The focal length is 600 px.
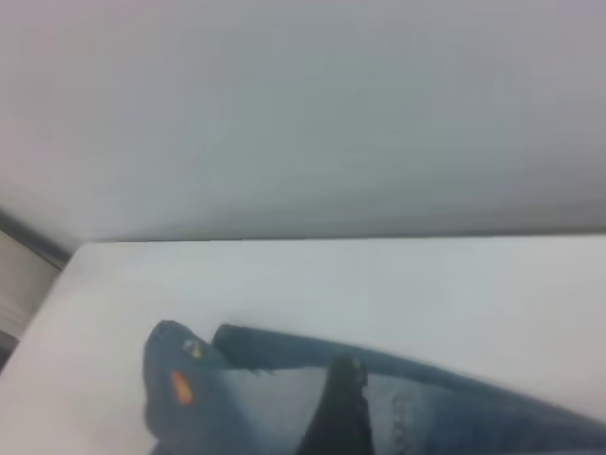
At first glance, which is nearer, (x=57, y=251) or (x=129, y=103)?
(x=129, y=103)

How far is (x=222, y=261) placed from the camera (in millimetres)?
597

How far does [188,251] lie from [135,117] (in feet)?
0.576

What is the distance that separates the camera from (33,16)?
0.468m

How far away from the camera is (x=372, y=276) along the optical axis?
42.6 cm

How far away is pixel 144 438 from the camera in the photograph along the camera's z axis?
1.698 feet

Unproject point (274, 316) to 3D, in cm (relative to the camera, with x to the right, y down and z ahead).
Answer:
(-2.3, 7.2, 48.3)

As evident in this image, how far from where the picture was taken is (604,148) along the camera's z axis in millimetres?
365

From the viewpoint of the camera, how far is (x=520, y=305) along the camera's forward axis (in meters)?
0.325

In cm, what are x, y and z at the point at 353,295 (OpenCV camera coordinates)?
(3.6, 4.9, 42.8)

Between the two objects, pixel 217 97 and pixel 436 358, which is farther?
pixel 217 97

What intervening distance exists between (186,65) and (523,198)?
0.265 meters

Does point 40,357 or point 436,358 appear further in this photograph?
point 40,357

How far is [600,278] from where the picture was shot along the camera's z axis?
0.303 meters

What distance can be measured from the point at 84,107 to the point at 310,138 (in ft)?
0.770

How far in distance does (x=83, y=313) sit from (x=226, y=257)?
0.288m

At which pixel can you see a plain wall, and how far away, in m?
[305, 102], 0.433 m

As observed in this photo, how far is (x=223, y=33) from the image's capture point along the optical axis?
1.317 ft
